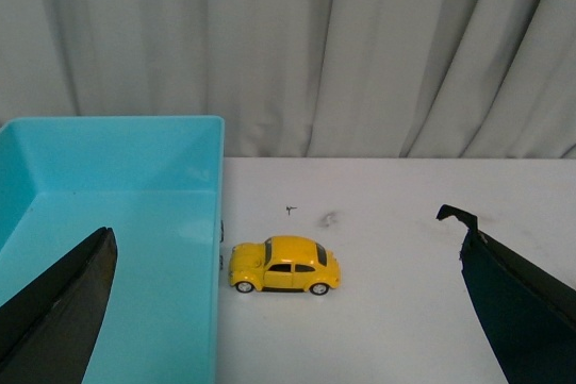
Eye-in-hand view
The fingertips would come level with the car at <285, 266> after a forward move of 7.8 inches.
Relative to the jaws, the side-to-side position of the car at <285, 266> is 1.2 inches to the right.
